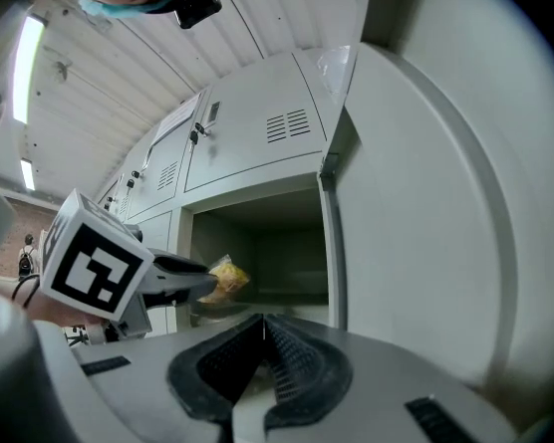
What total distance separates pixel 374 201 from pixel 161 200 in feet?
1.212

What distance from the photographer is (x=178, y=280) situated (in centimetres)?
13.7

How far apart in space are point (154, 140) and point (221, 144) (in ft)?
1.244

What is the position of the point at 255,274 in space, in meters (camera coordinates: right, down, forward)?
(-0.081, 0.202, 0.549)

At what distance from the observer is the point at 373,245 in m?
0.096

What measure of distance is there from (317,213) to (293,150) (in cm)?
21.8

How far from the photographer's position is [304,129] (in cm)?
20.7

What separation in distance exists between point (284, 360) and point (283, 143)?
0.800 ft

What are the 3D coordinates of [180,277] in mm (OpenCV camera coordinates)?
(-107, 61, 142)

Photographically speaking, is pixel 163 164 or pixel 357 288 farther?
pixel 163 164

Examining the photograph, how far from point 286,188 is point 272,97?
0.207 metres

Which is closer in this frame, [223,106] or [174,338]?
[174,338]

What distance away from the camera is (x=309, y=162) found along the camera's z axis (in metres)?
0.189

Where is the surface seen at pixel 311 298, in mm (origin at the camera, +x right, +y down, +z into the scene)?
(109, 235, 425)

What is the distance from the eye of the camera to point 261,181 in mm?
204

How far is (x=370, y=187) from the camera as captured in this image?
9.8 cm

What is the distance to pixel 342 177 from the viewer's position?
0.489 ft

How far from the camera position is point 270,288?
0.536 metres

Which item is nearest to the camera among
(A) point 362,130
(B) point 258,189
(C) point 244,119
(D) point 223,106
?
(A) point 362,130

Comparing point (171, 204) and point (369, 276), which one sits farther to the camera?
point (171, 204)

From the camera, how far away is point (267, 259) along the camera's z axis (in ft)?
1.872

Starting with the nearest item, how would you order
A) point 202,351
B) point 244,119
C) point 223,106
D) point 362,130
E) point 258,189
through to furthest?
point 202,351
point 362,130
point 258,189
point 244,119
point 223,106

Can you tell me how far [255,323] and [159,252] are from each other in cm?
17.5
